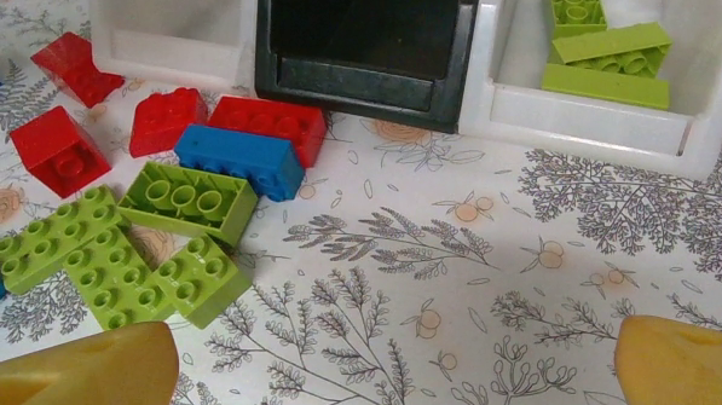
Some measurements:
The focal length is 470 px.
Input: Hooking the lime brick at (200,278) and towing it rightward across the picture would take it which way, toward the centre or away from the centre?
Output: toward the centre
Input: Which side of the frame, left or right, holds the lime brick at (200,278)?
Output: left
